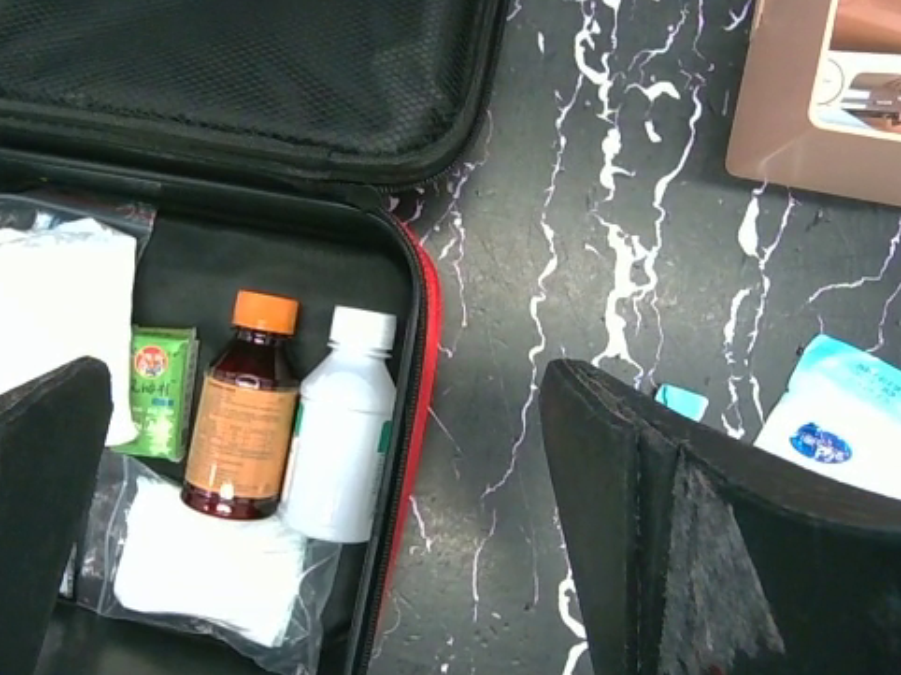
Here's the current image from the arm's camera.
the brown bottle @ column 253, row 386 longest visible dimension - 9.8 cm.
distance from camera to the brown bottle @ column 253, row 386 - 32.2 cm.
the case @ column 236, row 30 to the white bottle @ column 348, row 395 dist - 15.9 cm.
the brown bottle @ column 253, row 386 breadth - 4.0 cm.
